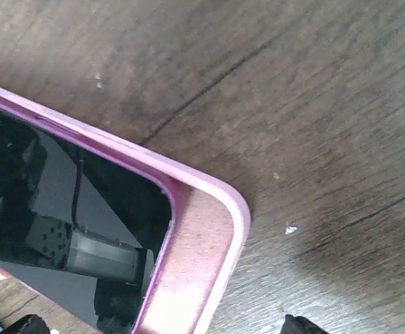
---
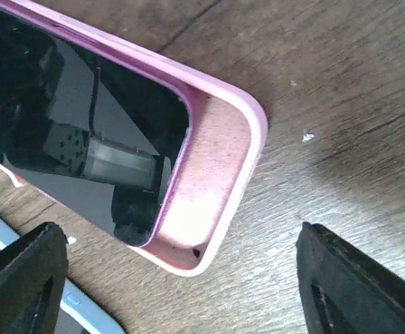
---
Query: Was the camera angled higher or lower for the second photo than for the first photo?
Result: lower
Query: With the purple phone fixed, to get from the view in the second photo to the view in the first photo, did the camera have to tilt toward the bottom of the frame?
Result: no
